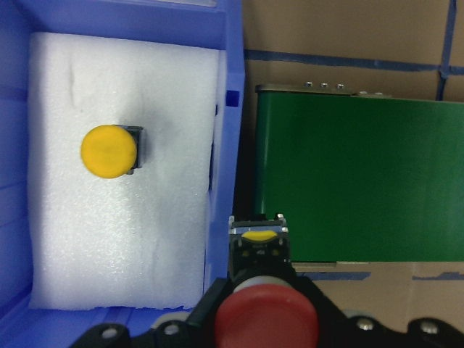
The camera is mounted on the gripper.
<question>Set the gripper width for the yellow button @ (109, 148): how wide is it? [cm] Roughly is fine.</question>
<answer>4 cm</answer>
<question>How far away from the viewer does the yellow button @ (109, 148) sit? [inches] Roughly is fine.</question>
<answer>9 in</answer>
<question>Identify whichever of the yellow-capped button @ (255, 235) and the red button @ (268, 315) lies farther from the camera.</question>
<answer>the yellow-capped button</answer>
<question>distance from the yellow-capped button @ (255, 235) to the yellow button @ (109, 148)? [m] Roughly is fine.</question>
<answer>0.14 m</answer>
